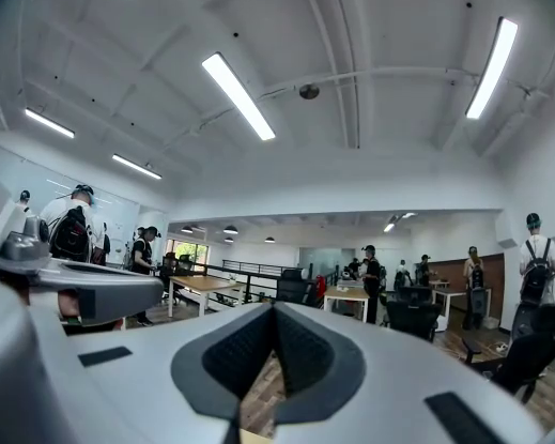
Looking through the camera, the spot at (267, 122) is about 5.9 feet away.
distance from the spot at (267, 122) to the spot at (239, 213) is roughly 7.1 feet
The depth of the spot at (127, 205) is 12.0 feet.
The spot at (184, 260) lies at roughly 12.3 feet from the camera.
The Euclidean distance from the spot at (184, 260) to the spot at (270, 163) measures 10.6 feet.
